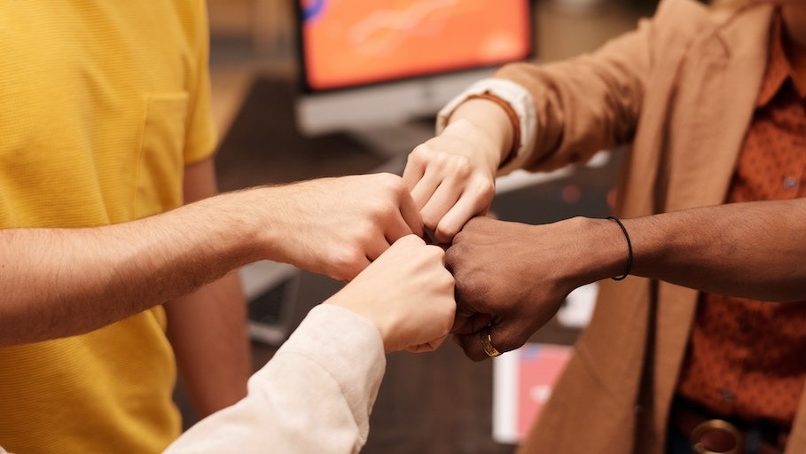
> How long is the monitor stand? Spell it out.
fifteen centimetres
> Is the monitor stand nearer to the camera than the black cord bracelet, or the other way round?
the black cord bracelet
